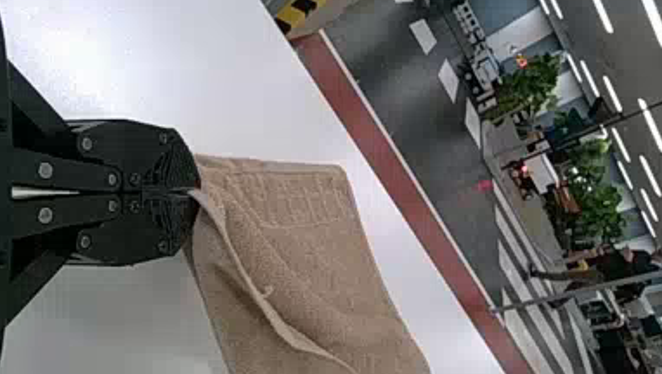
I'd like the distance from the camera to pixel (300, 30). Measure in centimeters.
228.4 cm.
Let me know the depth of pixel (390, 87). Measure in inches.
151.0 in.
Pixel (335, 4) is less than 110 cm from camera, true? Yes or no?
No.
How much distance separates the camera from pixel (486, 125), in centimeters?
788.0 cm.
